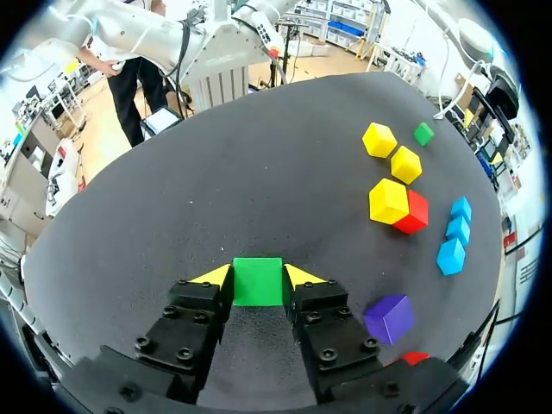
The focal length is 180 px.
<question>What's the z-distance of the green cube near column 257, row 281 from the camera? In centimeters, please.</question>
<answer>11.2 cm</answer>
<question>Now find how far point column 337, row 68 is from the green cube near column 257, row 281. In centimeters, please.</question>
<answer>311.2 cm</answer>
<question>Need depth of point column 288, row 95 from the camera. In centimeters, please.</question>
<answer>23.5 cm</answer>
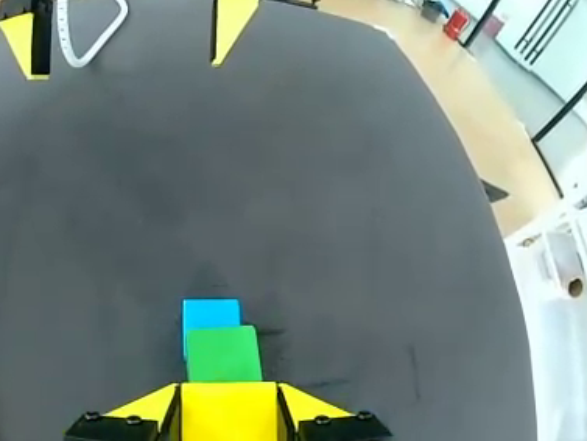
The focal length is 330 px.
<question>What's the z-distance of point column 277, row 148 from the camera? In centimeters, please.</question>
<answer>26.9 cm</answer>
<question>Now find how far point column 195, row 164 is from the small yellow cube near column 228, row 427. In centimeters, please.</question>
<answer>18.9 cm</answer>
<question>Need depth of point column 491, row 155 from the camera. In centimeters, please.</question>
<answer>203.2 cm</answer>
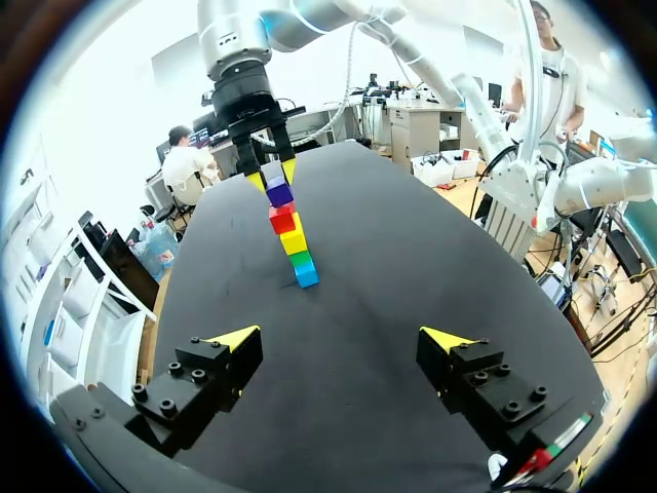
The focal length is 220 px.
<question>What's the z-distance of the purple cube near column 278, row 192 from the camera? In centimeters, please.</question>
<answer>28.0 cm</answer>
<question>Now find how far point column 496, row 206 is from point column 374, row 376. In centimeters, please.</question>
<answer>66.4 cm</answer>
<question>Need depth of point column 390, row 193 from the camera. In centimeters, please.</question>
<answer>50.4 cm</answer>
